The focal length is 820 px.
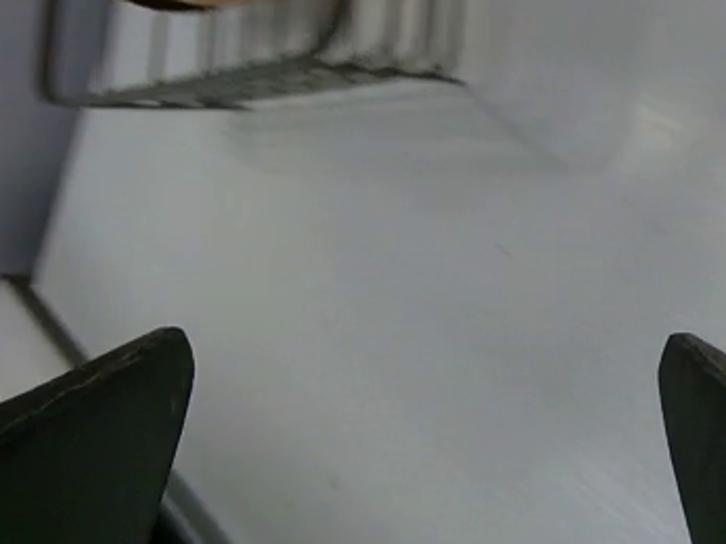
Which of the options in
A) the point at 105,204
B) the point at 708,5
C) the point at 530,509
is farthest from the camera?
the point at 105,204

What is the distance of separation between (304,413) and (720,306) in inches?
9.68

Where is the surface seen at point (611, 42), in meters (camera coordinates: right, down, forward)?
(0.106, -0.098, 0.338)

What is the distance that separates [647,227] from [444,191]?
0.111 metres

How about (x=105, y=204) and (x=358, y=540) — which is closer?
(x=358, y=540)

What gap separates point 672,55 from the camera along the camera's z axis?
0.317 meters

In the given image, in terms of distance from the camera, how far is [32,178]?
73.9 centimetres

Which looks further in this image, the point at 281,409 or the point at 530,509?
the point at 281,409

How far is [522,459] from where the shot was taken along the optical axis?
14.06 inches

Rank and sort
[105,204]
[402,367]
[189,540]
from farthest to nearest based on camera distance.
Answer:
1. [105,204]
2. [189,540]
3. [402,367]

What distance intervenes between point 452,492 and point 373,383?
0.073 m

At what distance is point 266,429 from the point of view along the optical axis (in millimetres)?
488

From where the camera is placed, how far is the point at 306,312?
0.471 meters

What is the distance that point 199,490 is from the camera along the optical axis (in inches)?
20.94

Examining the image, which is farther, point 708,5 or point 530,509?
point 530,509

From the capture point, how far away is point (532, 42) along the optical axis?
369 mm

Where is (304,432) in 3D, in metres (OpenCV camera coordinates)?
(-0.032, 0.088, 0.464)

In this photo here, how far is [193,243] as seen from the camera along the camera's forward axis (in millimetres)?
559

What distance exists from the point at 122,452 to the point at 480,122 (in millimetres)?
295

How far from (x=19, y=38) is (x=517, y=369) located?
51.7 centimetres

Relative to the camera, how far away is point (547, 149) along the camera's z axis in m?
0.359

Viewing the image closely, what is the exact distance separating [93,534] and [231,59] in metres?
0.463

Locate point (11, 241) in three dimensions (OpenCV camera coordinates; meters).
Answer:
(-0.307, -0.027, 0.756)
